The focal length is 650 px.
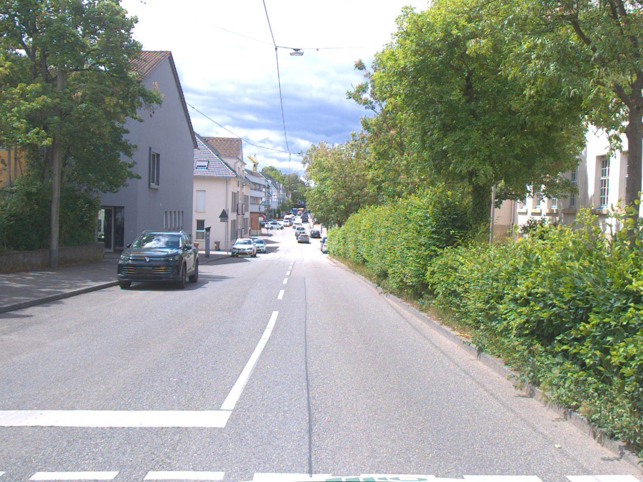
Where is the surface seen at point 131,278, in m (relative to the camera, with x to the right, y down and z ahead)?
(-5.32, 0.99, 18.37)

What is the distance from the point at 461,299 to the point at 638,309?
593 centimetres

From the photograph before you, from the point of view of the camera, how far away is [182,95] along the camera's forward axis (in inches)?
1944

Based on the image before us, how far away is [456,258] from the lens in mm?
11296

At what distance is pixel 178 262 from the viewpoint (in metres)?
18.6

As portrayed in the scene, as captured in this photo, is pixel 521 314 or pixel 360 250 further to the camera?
pixel 360 250

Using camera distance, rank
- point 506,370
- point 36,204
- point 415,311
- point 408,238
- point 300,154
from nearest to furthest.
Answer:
point 506,370 → point 415,311 → point 408,238 → point 36,204 → point 300,154

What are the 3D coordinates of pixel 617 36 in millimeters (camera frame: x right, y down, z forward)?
(2581, -1701, 5561)

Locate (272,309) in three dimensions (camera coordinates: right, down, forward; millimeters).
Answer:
(-1028, 1374, 13717)

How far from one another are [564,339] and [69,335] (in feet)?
23.0

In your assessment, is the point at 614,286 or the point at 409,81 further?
the point at 409,81

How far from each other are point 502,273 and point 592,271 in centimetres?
270

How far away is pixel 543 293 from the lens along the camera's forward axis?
6.55 meters

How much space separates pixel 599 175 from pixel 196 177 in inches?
1818

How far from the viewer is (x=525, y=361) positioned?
24.3 feet

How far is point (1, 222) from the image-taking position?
21.2 metres

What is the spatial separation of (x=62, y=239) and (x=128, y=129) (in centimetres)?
569

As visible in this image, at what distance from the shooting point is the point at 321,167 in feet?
164

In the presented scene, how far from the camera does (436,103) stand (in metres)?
11.8

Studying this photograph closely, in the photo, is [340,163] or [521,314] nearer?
[521,314]

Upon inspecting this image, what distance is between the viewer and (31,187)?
78.1 feet

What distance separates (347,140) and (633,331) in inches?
1556

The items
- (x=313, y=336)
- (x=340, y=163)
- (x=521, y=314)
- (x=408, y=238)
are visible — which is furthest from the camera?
(x=340, y=163)
